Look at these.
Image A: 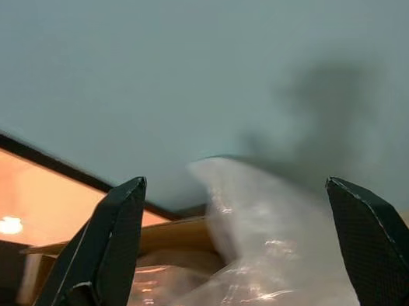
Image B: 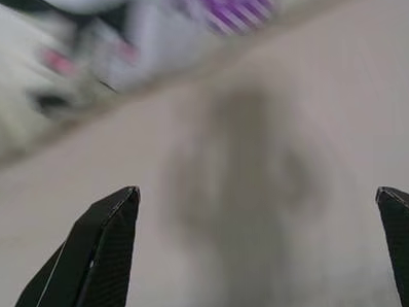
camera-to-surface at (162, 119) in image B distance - 0.307 m
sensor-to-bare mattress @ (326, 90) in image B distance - 0.321 m
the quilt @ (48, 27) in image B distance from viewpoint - 0.222 m
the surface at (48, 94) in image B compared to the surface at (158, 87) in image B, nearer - the surface at (48, 94) in image B
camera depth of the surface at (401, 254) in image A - 0.071 m
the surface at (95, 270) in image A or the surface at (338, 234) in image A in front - the surface at (95, 270) in image A
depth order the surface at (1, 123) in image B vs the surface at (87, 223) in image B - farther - the surface at (1, 123) in image B
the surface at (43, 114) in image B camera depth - 0.275 m
